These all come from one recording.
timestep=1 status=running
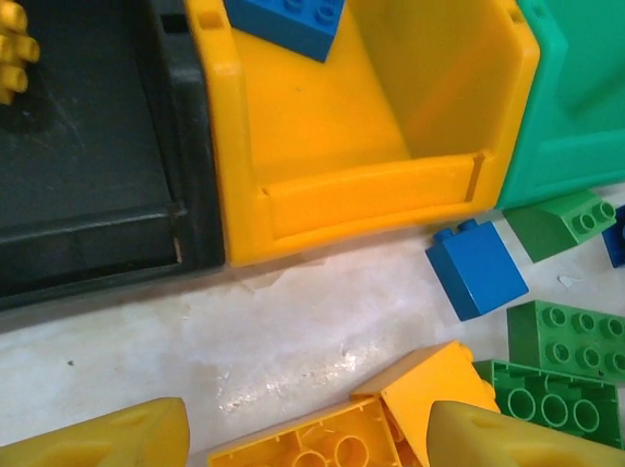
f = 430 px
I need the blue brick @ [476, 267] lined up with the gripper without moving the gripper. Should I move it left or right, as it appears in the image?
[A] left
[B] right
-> [A] left
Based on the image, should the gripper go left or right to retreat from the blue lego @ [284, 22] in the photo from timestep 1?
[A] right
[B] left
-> [A] right
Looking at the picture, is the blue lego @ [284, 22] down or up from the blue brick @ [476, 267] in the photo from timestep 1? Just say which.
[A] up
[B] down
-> [A] up
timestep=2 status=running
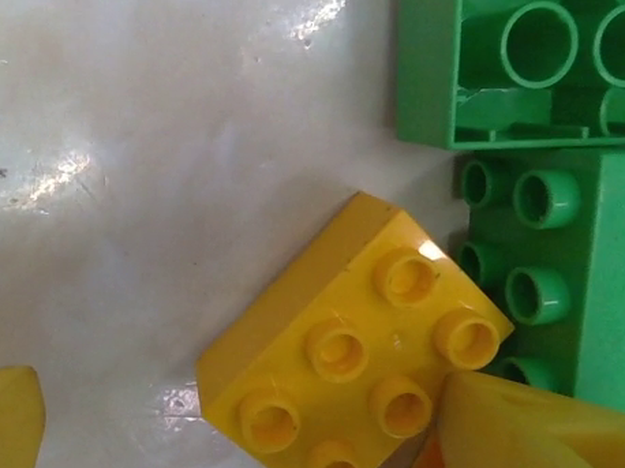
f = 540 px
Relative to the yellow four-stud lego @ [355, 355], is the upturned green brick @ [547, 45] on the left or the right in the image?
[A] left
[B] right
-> [B] right
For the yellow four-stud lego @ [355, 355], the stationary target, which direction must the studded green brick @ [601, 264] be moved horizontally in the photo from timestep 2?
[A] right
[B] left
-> [B] left
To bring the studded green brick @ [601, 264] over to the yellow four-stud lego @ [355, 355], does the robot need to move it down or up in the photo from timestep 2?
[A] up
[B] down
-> [B] down
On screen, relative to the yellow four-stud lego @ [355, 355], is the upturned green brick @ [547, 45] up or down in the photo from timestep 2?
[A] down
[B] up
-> [B] up
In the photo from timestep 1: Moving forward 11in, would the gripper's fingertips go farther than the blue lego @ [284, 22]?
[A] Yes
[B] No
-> [A] Yes
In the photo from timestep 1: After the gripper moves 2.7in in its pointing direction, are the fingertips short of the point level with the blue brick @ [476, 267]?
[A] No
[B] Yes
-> [B] Yes
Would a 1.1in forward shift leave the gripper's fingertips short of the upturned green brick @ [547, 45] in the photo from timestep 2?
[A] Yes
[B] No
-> [B] No
